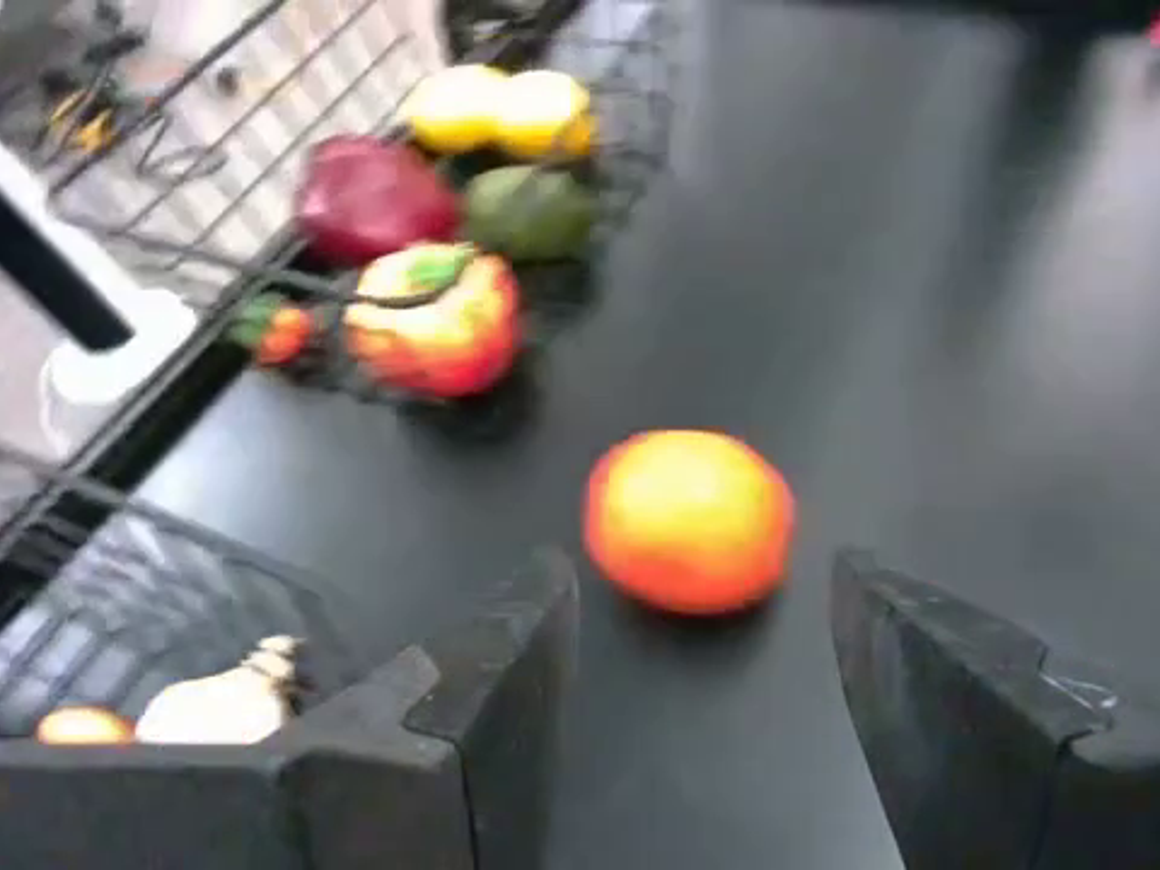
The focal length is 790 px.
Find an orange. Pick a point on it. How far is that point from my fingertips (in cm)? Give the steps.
Where the fingertips would meet: at (707, 579), depth: about 11.0 cm
Orange: at (687, 518), depth: about 27.7 cm
Forward = object depth - fingertip depth = 27.7 - 11.0 = 16.7 cm
Right of the fingertips: about 0.8 cm
Down from the fingertips: about 0.8 cm
Distance = sqrt(forward^2 + right^2 + down^2) = sqrt(16.7^2 + 0.8^2 + 0.8^2) = 16.7 cm
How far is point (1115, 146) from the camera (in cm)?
45.1
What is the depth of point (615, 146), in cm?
50.7
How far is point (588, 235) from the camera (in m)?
0.464
